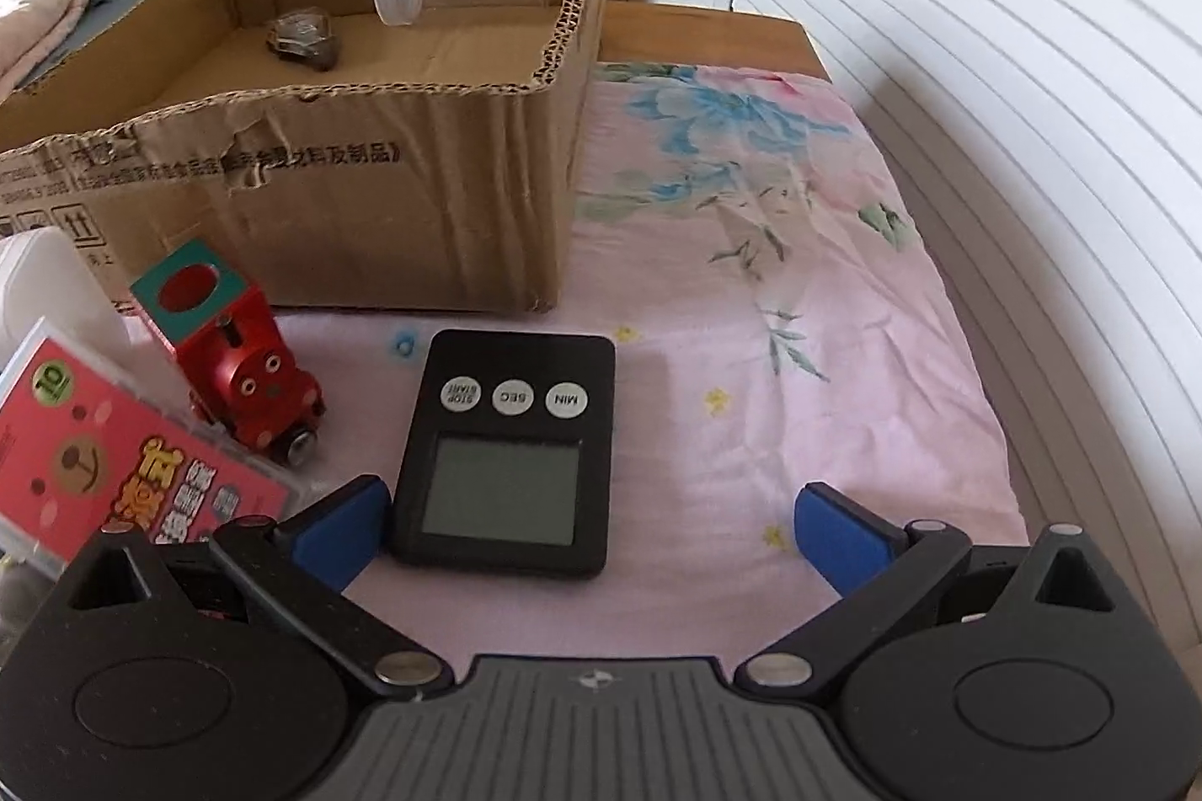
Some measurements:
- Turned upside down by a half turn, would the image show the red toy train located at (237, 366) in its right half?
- yes
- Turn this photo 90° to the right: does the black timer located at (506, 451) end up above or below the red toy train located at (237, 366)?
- below
